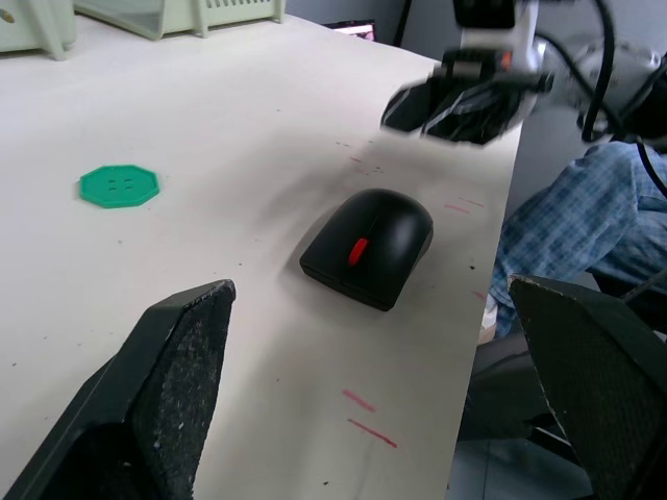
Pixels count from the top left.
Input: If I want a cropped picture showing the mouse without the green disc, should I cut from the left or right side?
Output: Left.
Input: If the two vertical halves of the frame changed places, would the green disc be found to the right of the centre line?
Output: Yes.
